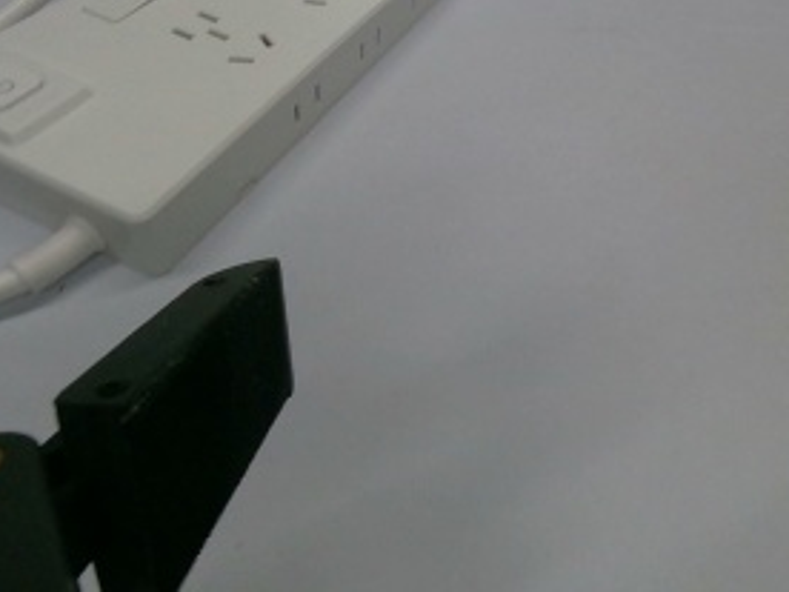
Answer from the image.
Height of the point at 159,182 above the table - 2.4 centimetres
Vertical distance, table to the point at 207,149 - 2.4 centimetres
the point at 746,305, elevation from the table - 0.0 centimetres
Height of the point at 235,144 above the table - 2.2 centimetres
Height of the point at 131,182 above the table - 2.5 centimetres
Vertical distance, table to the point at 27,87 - 2.8 centimetres
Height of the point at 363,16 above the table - 2.5 centimetres
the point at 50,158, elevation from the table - 2.5 centimetres
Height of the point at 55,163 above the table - 2.5 centimetres
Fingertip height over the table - 7.0 centimetres
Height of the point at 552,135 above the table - 0.0 centimetres
